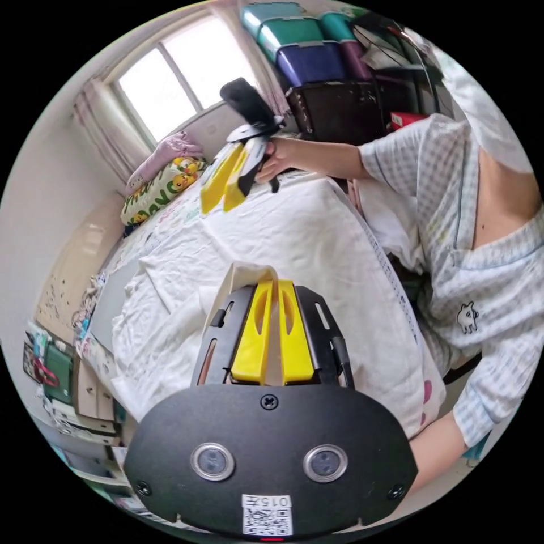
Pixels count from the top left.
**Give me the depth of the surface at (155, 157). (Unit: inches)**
Approximately 49.2 in.

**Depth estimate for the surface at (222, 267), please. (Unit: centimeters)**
Approximately 42.6 cm.

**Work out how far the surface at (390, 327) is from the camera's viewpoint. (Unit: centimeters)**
Approximately 21.4 cm.

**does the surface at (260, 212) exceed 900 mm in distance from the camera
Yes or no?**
No.

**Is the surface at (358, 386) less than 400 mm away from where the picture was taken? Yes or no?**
Yes.

